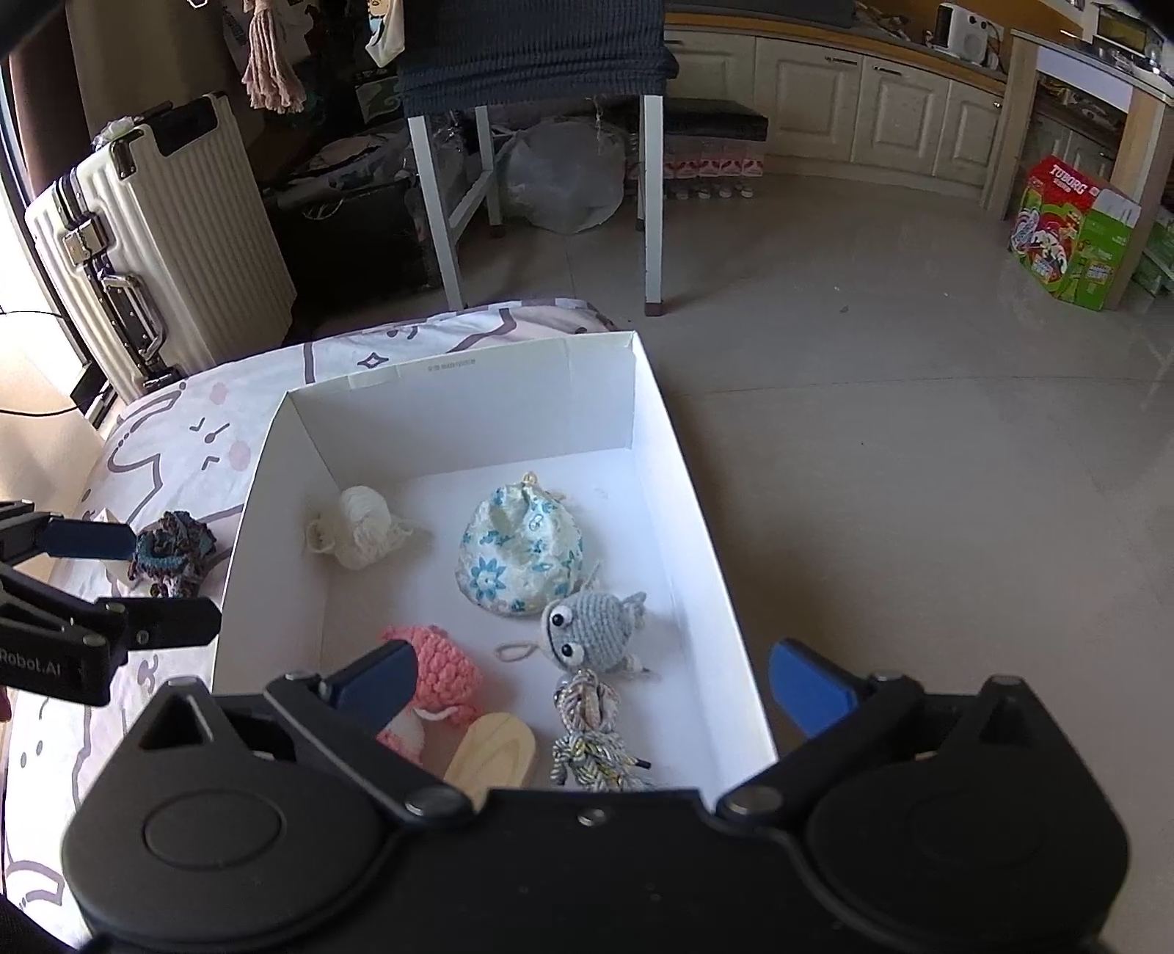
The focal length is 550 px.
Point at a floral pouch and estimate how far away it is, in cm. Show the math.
Position in the image: (519, 558)
Opposite edges: (460, 589), (571, 516)
Size in the image = sqrt((571 - 460)^2 + (589 - 516)^2) = 133 px
True size: about 9.3 cm
Distance from the camera = focal length * true size / size in the image = 550 * 9.3 / 133 = 38.5 cm
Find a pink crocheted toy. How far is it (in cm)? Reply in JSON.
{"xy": [446, 680], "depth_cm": 29.8}
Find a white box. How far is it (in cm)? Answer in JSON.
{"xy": [434, 432], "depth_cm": 40.8}
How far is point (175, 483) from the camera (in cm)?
46.3
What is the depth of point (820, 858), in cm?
4.5
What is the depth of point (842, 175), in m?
1.351
